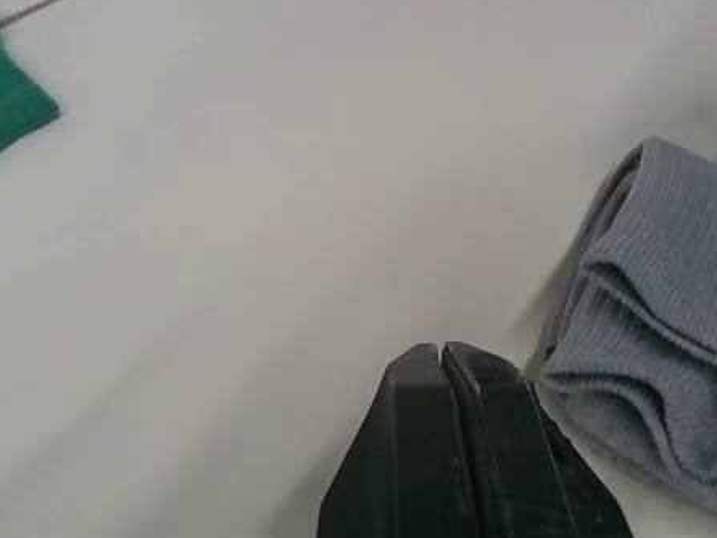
Depth comparison of point [448, 284] and point [479, 390]: the farther is point [448, 284].
The range from the camera to point [656, 437] is 139 mm.
Point [13, 508] sits deeper in the scene than point [371, 438], by 77 mm.
